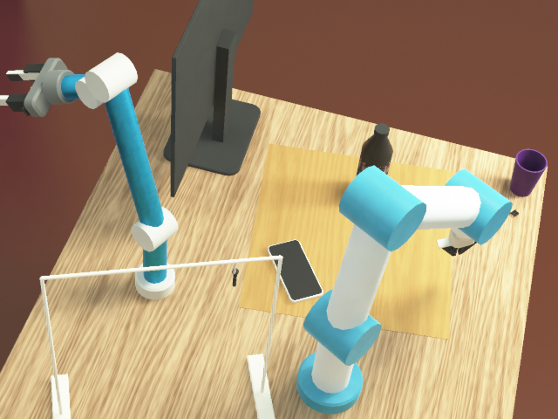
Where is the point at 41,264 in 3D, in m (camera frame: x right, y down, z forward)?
(-0.713, 0.166, 3.238)

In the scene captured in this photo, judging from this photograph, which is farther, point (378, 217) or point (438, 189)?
point (438, 189)

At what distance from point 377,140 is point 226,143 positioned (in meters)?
0.365

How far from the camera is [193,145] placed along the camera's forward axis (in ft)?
7.094

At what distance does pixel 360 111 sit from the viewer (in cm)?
377.0

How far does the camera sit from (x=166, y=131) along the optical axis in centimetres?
236.1

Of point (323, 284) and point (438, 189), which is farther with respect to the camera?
point (323, 284)

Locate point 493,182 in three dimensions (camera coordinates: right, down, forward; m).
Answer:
(0.468, -0.060, 2.347)

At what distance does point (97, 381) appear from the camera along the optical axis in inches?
76.82

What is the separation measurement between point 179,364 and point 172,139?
1.359 feet

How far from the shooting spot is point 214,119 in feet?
7.519

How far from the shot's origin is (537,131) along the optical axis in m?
3.780

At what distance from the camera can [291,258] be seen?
7.071ft

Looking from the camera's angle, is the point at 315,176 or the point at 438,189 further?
the point at 315,176

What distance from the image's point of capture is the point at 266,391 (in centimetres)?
195.4

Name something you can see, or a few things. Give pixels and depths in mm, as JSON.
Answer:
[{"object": "phone", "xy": [296, 271], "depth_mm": 2135}, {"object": "cup", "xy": [527, 171], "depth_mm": 2252}]

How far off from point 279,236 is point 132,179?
17.00 inches

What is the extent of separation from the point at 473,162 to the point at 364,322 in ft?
2.351
